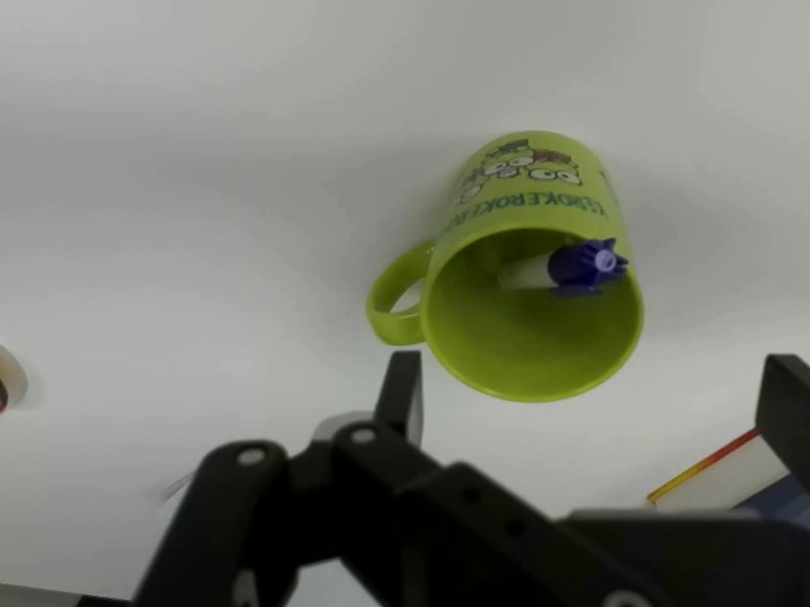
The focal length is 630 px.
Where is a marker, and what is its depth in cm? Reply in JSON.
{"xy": [570, 270], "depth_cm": 22.1}
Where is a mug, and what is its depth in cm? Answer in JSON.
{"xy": [532, 343], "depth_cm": 29.4}
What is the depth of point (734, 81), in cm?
28.1
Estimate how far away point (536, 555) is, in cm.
7.9
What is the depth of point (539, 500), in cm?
46.4
